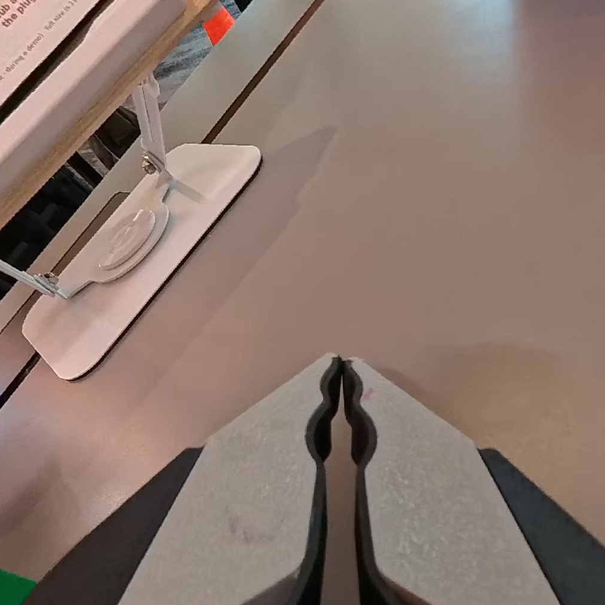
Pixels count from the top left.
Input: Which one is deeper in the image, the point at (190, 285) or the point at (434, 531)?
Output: the point at (190, 285)
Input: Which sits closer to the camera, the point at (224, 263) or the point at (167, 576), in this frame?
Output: the point at (167, 576)
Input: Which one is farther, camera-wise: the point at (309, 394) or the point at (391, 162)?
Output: the point at (391, 162)
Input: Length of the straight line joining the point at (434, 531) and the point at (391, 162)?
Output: 259 mm
